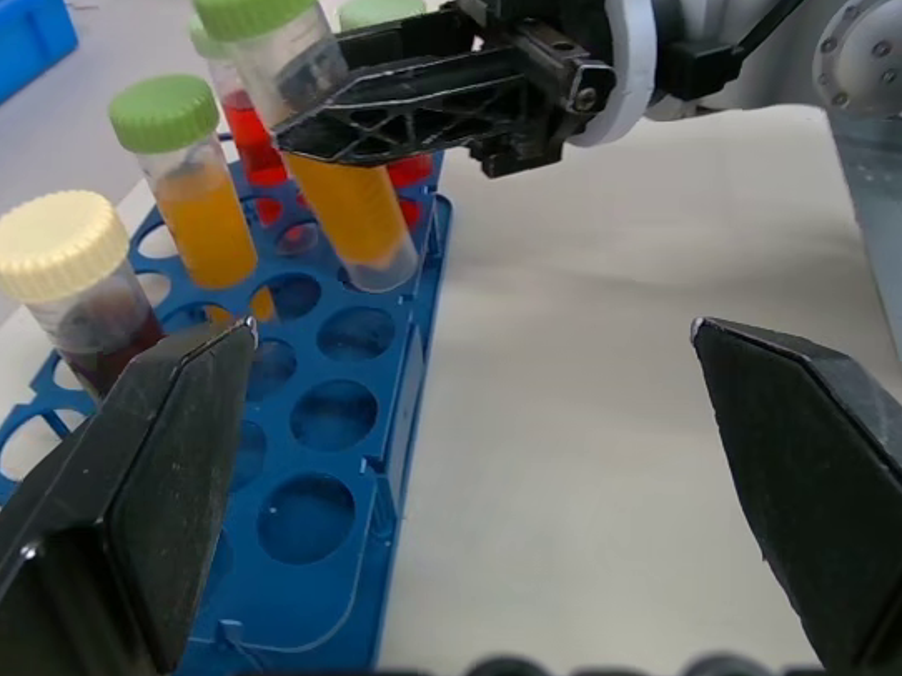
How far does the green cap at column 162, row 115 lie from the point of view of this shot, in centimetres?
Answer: about 21 centimetres
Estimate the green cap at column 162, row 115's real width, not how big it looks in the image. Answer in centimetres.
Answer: about 3 centimetres
